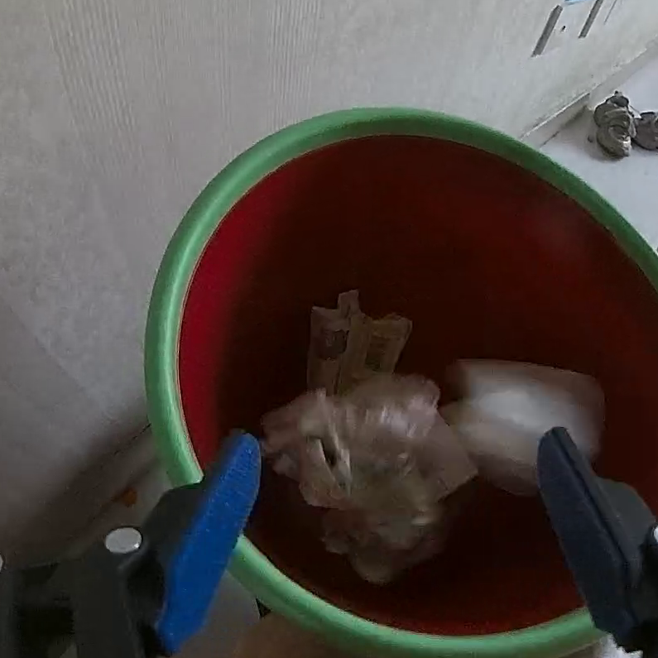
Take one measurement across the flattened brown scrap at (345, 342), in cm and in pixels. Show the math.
Actual size ≈ 6.4 cm
Opposite edges: (310, 339), (403, 348)
Size in pixels = √((403 - 310)² + (348 - 339)²) = 93 px
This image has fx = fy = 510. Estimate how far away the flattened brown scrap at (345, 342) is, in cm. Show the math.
Distance = focal length × actual size / size in pixels = 510 × 6.4 / 93 = 35.1 cm
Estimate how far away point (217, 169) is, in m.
0.34
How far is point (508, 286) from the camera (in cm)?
31.6
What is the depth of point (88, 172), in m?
0.24
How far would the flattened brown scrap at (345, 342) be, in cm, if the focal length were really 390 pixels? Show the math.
Distance = focal length × actual size / size in pixels = 390 × 6.4 / 93 = 26.8 cm
